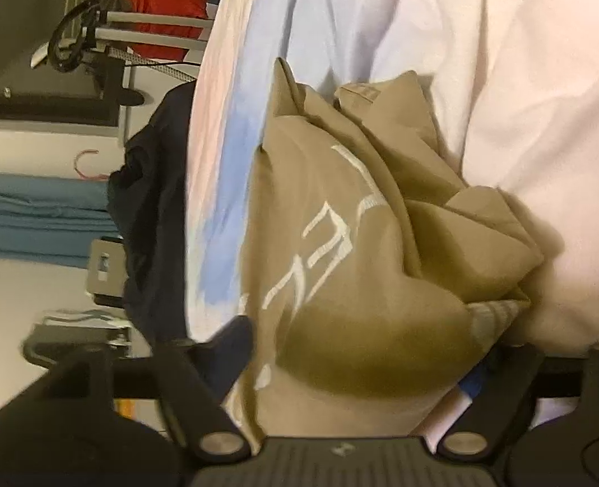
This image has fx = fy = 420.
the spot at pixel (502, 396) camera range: 6.8 cm.
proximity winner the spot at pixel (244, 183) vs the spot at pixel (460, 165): The spot at pixel (460, 165).
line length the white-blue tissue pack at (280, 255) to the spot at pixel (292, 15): Not in frame.
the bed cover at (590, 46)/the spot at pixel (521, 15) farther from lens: The spot at pixel (521, 15).
